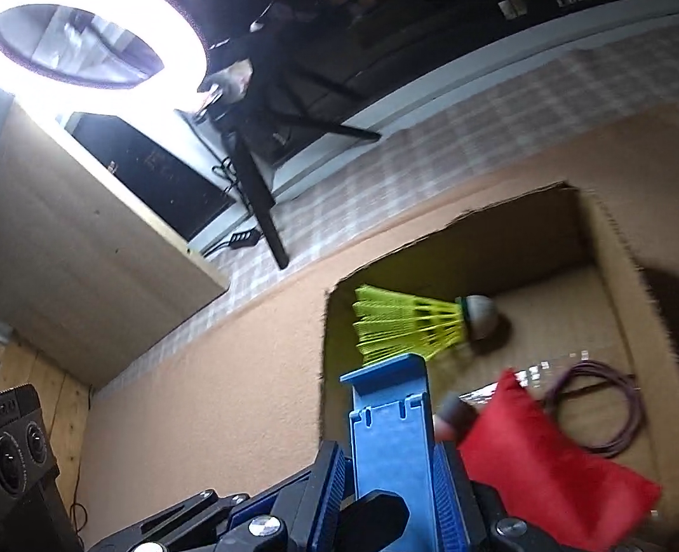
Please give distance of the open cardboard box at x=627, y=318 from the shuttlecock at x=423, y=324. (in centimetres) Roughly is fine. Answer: About 11 centimetres, straight-line.
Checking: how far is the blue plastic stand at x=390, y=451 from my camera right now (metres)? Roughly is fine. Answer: Depth: 0.12 metres.
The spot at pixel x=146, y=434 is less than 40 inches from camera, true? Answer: Yes
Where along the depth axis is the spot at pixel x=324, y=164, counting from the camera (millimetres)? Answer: Approximately 492 millimetres.
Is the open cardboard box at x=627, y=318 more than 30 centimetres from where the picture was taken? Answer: No
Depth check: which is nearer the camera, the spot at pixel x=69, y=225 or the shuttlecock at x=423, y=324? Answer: The shuttlecock at x=423, y=324 is closer.
